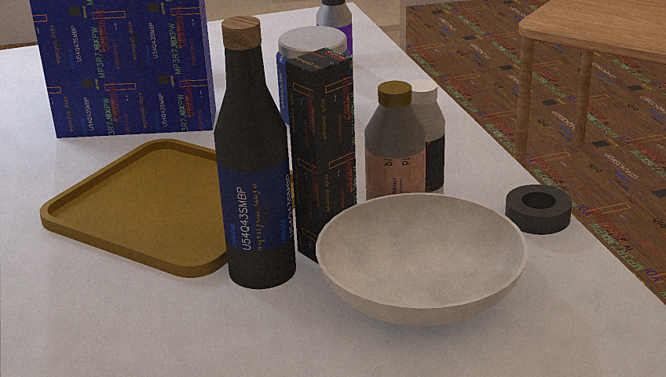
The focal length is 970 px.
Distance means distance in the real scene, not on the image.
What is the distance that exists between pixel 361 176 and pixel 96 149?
0.305 m

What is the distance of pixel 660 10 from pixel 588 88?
39.0cm

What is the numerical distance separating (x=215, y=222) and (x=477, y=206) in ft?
0.830

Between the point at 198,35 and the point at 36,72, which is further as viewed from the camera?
the point at 36,72

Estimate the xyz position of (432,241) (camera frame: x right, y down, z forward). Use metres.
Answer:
(0.089, 0.048, 0.869)

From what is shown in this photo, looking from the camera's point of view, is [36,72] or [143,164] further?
[36,72]

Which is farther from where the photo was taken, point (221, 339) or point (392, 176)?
point (392, 176)

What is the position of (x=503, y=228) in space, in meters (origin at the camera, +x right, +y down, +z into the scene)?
(0.147, 0.035, 0.835)

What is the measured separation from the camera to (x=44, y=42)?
1054 millimetres

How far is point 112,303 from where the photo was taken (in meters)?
0.827

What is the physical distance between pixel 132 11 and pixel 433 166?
37.2 cm

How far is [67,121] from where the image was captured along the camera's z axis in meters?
1.102

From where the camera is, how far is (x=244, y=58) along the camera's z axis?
0.749 m

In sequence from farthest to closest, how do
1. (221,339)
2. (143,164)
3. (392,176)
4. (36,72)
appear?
(36,72), (143,164), (392,176), (221,339)

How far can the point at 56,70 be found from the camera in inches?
42.17

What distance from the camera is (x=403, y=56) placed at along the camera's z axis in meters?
1.289

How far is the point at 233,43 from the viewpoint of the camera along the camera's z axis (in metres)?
0.743

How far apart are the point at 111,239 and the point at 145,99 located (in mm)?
247

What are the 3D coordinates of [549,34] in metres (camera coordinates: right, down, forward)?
(0.464, -0.329, 2.077)

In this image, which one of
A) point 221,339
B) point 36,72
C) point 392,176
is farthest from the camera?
point 36,72

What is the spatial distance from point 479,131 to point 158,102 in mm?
364

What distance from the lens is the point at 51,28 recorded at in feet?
3.436

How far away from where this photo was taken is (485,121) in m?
2.752
